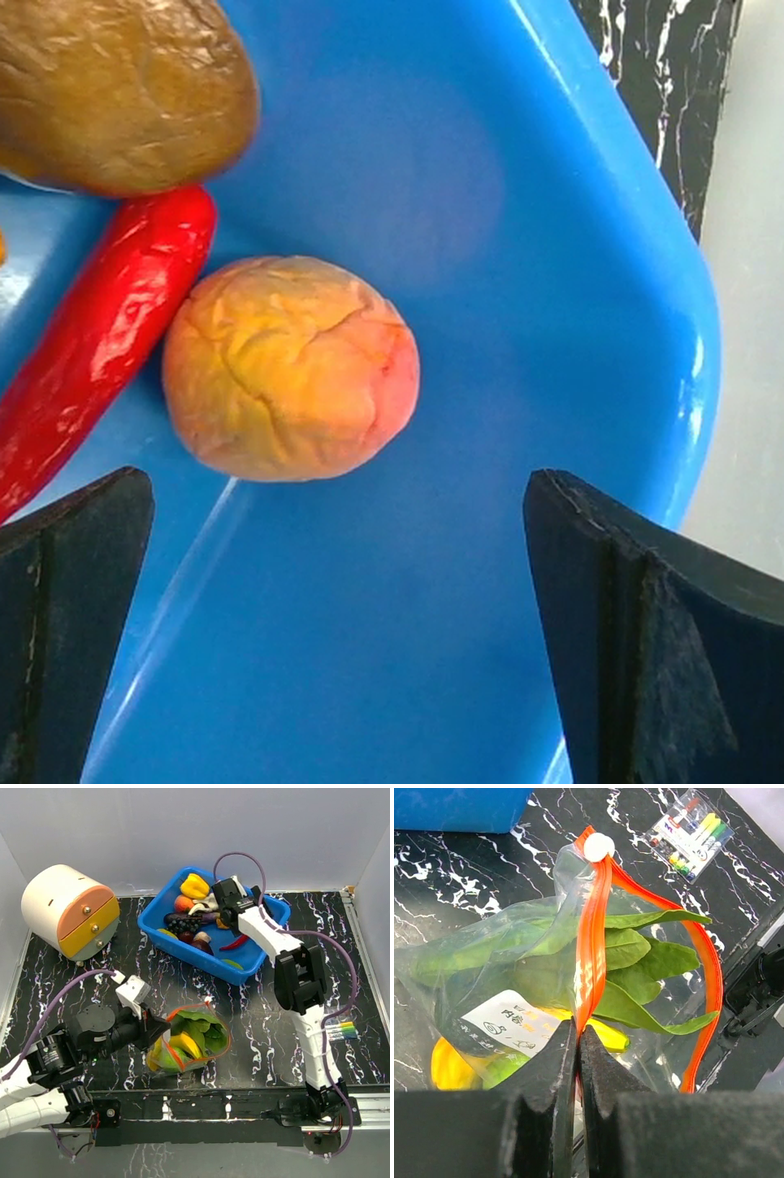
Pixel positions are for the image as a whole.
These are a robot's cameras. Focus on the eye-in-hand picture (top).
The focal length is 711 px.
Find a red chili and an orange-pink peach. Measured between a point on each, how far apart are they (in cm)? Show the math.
Red chili: at (58, 409), depth: about 16.7 cm
Orange-pink peach: at (290, 368), depth: about 16.9 cm
Gap across the image: about 5.5 cm
Depth gap = 16.9 - 16.7 = 0.2 cm
Total distance = sqrt(gap across the image^2 + depth gap^2) = sqrt(5.5^2 + 0.2^2) = 5.5 cm
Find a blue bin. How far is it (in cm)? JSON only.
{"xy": [417, 654], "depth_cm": 17.9}
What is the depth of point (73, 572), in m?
0.108
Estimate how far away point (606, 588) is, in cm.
9.9
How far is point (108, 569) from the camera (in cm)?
12.3
